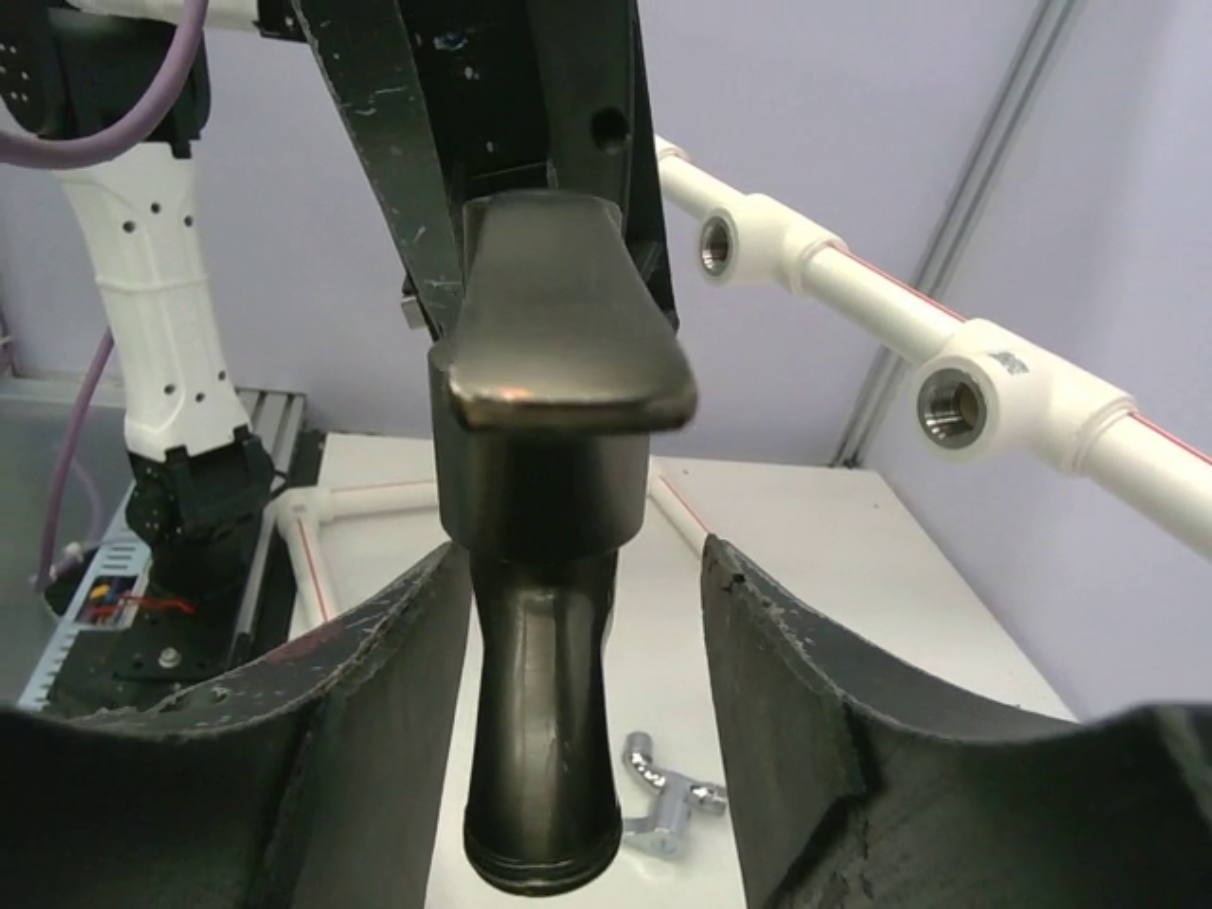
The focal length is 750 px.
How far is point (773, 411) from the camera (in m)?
1.01
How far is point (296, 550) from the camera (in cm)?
64.5
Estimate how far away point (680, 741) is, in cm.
57.4
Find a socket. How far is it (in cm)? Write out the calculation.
Position in the image: (947, 402)
Edges: (925, 381), (978, 435)
Size in pixels = sqrt((978 - 925)**2 + (435 - 381)**2) = 76 px
True size ~ 2.7 cm
Distance from the camera = focal length * true size / size in pixels = 750 * 2.7 / 76 = 26.6 cm
